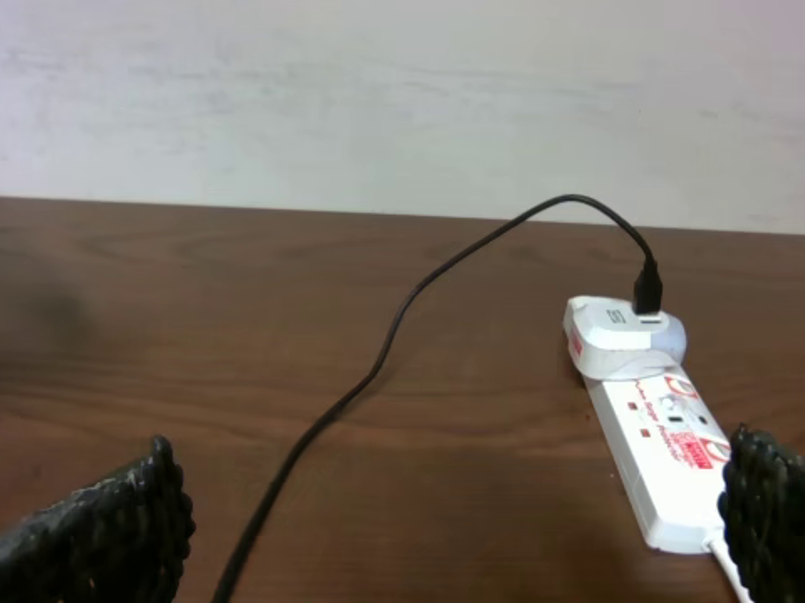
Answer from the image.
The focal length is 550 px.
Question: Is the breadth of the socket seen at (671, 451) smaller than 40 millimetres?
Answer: no

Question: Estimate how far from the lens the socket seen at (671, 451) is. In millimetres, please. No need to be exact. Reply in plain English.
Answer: From where the picture was taken, the socket seen at (671, 451) is about 294 millimetres away.

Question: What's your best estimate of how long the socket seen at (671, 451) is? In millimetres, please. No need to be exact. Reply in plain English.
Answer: The object referred to as the socket seen at (671, 451) is roughly 106 millimetres long.

